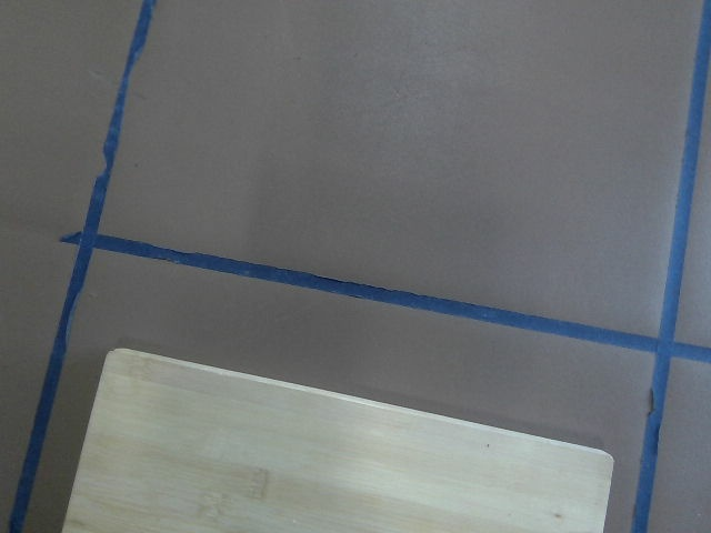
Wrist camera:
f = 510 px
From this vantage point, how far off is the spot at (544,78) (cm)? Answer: About 37.0 centimetres from the camera.
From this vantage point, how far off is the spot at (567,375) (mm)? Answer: 348 millimetres.
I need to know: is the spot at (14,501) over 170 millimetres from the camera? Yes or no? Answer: Yes.
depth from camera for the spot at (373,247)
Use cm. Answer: 35.8 centimetres, roughly.
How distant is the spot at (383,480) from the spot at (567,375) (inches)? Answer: That's roughly 5.6 inches.
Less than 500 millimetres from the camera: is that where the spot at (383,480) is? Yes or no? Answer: Yes.
